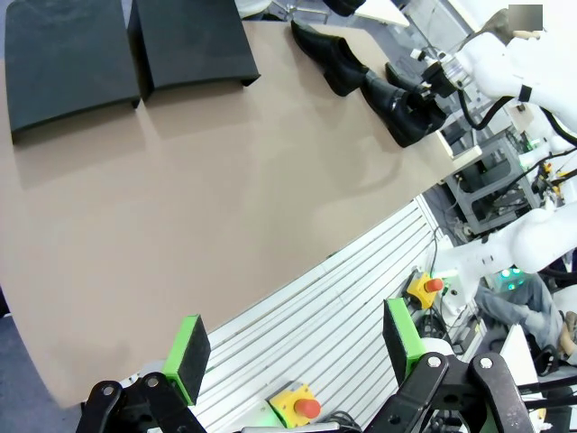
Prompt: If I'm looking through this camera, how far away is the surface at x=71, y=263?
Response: 37.6 centimetres.

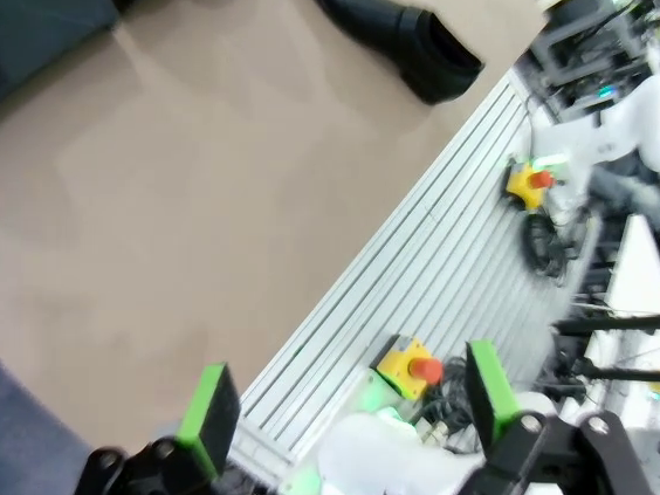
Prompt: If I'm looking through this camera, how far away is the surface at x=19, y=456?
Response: 91.8 centimetres.

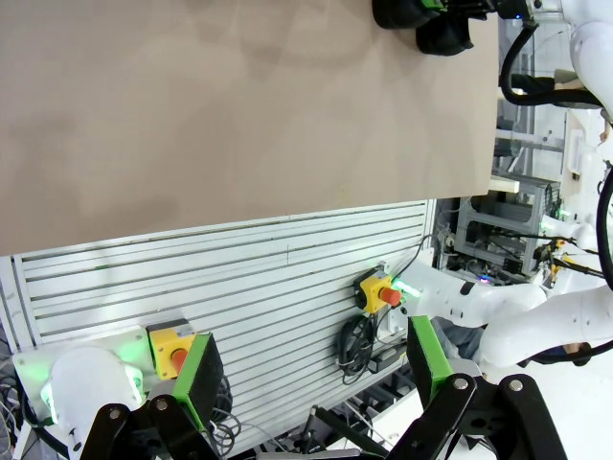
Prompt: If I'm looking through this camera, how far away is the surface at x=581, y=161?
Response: 215.7 centimetres.

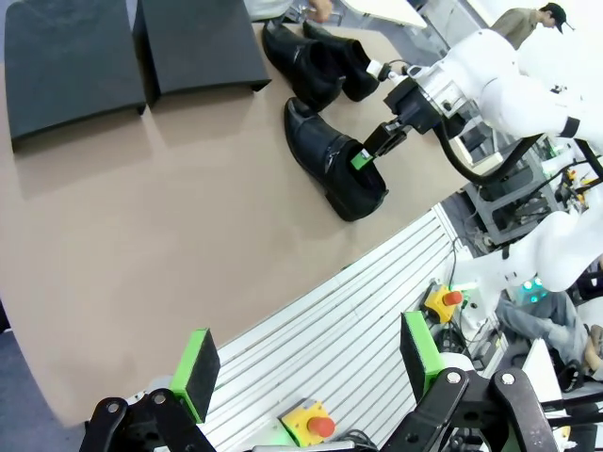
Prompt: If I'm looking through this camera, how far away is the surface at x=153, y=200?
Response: 46.9 centimetres.

